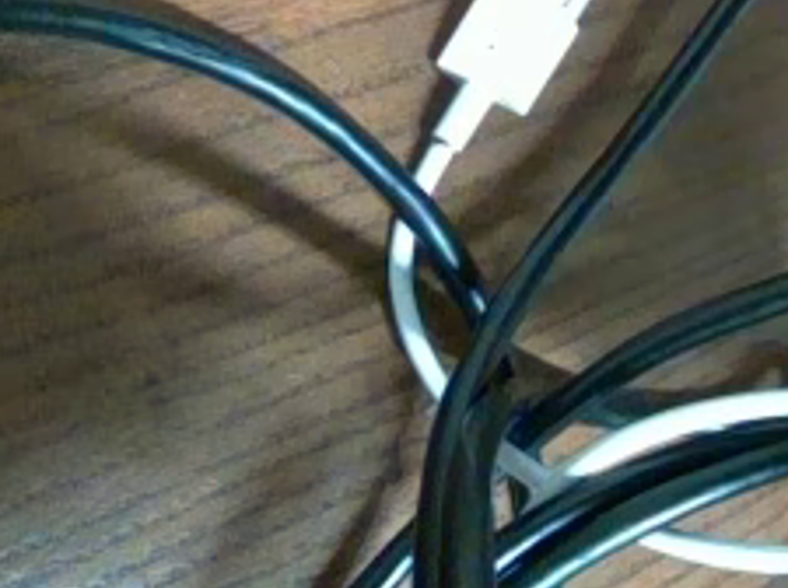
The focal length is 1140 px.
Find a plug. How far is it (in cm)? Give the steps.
Pixel: (506, 47)
Opposite edges: (473, 1), (562, 57)
Span in the image = √((562 - 473)² + (57 - 1)²) = 105 px
Physical span ≈ 1.5 cm
Distance from the camera = focal length × physical span / span in the image = 1140 × 1.5 / 105 = 16.3 cm
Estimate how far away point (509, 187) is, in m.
0.16
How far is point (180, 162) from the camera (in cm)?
13.6
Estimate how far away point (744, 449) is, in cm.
13.0
